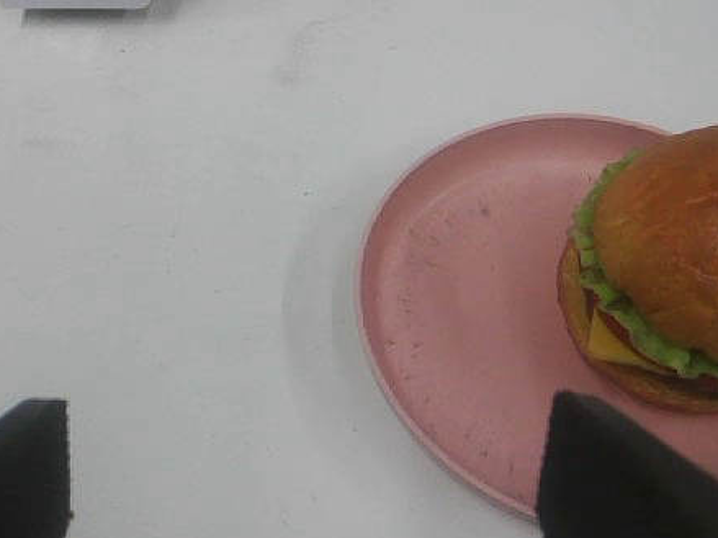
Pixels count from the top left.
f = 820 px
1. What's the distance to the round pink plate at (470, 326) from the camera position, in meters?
0.386 m.
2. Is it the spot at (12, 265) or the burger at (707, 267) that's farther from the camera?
The spot at (12, 265).
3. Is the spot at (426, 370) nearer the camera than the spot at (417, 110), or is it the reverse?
The spot at (426, 370).
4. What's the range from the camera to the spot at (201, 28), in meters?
0.495 m.
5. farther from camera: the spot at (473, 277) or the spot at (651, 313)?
The spot at (473, 277).
